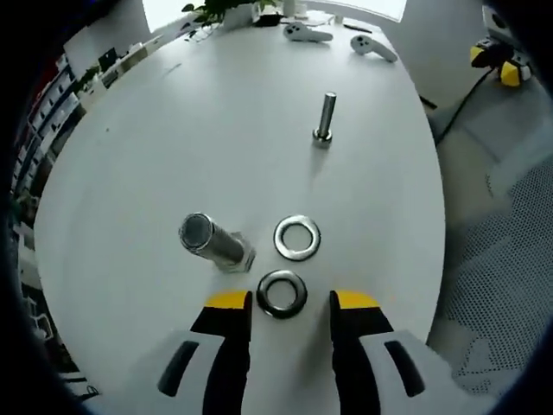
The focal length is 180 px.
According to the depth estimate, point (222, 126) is 189 millimeters from the camera.
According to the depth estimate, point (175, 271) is 131 millimeters from the camera.
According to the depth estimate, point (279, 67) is 251 millimeters from the camera.
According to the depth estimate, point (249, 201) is 154 millimeters from the camera.
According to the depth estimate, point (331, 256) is 139 millimeters from the camera.
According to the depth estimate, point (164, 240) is 139 millimeters from the camera.
